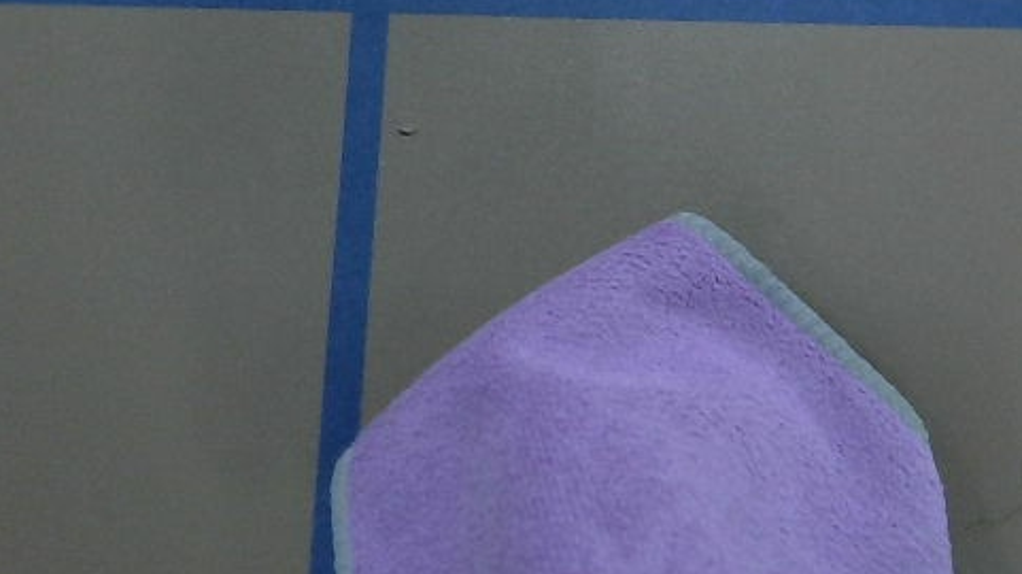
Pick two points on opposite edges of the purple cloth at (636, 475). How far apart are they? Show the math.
True span ≈ 14.4 cm
Endpoints: (336, 475), (935, 475)
Span in the image = 935 - 336 = 599 px
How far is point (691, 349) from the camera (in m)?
0.236
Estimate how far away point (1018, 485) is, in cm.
24.9
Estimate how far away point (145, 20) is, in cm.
26.5
